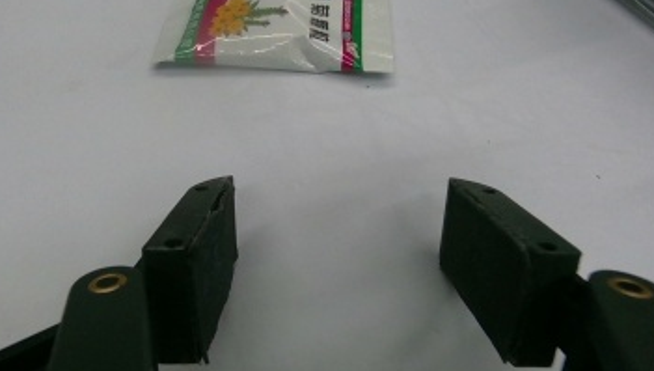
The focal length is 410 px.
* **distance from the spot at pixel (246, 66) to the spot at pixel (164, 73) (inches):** 1.1
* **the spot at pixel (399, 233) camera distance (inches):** 4.5
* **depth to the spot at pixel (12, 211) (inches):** 4.3
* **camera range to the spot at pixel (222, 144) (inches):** 4.9
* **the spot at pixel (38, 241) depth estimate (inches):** 4.2
